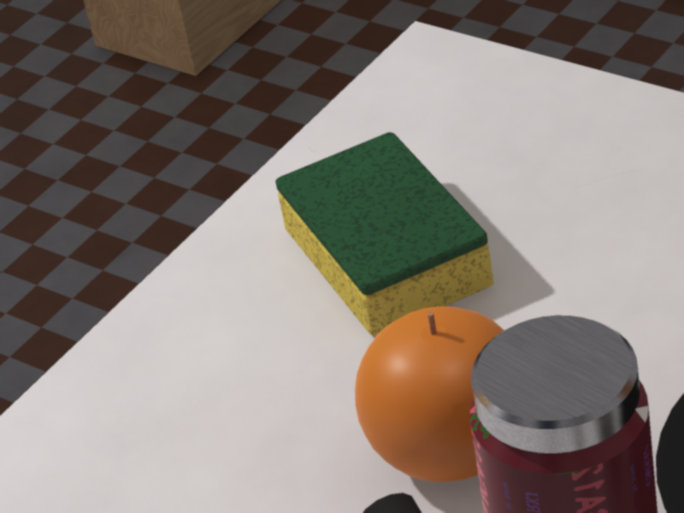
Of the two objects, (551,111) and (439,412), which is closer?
(439,412)

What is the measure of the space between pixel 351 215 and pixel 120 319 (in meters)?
0.116

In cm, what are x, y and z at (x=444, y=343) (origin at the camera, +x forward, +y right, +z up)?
(89.6, 4.0, -3.4)

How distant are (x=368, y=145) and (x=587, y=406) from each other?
0.330 metres

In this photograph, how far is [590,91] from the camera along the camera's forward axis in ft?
3.676

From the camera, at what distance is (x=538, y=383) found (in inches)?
30.15

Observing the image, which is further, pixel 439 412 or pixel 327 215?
pixel 327 215

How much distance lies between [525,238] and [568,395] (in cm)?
28.7

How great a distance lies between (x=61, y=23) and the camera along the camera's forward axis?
9.584 ft

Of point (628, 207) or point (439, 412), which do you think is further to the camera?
point (628, 207)

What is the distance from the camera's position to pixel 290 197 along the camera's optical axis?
1.040 metres

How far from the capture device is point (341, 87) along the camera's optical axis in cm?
272.1

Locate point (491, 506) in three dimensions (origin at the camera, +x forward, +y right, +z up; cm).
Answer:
(79.4, 5.2, -8.6)

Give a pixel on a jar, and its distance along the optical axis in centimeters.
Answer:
(562, 421), 75.1 centimeters

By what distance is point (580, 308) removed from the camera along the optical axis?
99.9 centimetres

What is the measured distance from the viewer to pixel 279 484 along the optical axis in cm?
94.2

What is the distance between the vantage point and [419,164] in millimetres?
1044

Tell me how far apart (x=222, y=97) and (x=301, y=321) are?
1.739 m
